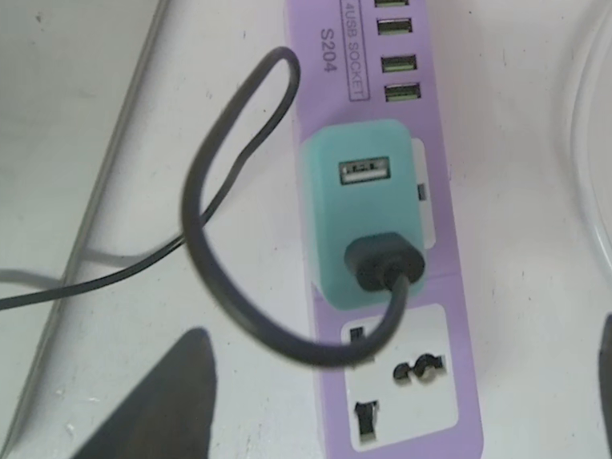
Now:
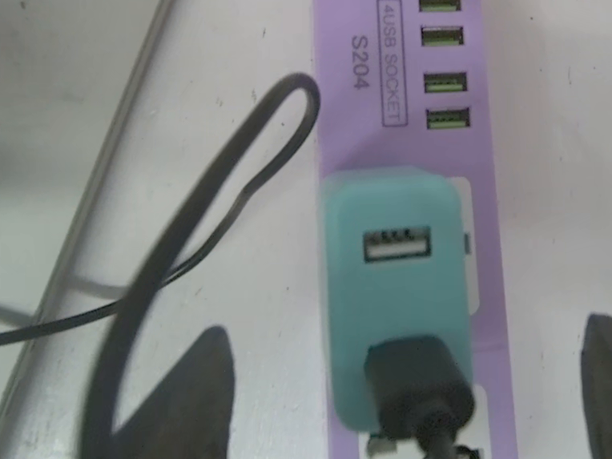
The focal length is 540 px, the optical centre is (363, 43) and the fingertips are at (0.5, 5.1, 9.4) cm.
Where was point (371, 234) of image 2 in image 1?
[344, 164]
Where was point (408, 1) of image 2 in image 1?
out of view
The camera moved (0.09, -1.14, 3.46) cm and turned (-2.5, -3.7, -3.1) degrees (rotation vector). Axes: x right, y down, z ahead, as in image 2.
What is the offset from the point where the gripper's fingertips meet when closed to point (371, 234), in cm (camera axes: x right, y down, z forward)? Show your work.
Same point in image 1: (344, 164)
Lens distortion: small
With the camera's turn undone = (344, 164) rotated by (2.5, 3.7, 3.1) degrees = (373, 139)
Parallax in y = 139 - 234 = -95 px
Pixels from centre = 139 - 43 = 96 px
Depth = (focal length * move down - pixels from centre * move ahead) / parallax = (540 * (-1.14) - 96 * 3.46) / (-95) = (-615.6 - 332.16) / (-95) = -947.76 / (-95) = 10.0 cm
Right of the camera ~ 0.1 cm
Down from the camera ~ 3.3 cm
Offset = (right, down, depth) - fingertips = (0.1, 3.3, 10.0) - (0.5, 5.1, 9.4) = (-0.4, -1.8, 0.6) cm
Would closing now pinch that exact spot? maybe
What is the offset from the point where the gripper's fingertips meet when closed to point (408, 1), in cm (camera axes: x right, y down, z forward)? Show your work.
Same point in image 1: out of view, so can't triangulate
Depth by eye ~ 15.8 cm
Right of the camera = (x - centre x) * depth / focal length = (408 - 363) * 15.8 / 540 = 1.3 cm
Down from the camera = (y - centre y) * depth / focal length = (1 - 43) * 15.8 / 540 = -1.2 cm
Offset = (right, down, depth) - fingertips = (1.3, -1.2, 15.8) - (0.5, 5.1, 9.4) = (0.8, -6.3, 6.4) cm
Would closing now pinch that exact spot? no
